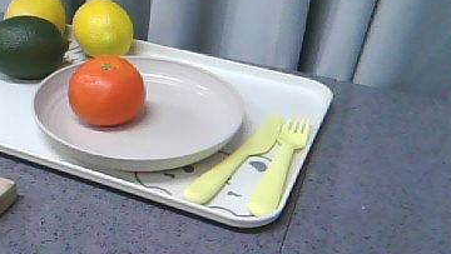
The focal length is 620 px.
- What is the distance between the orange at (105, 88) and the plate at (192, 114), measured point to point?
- 10.6 centimeters.
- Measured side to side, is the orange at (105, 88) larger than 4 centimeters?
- Yes.
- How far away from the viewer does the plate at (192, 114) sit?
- 61.2 centimeters.
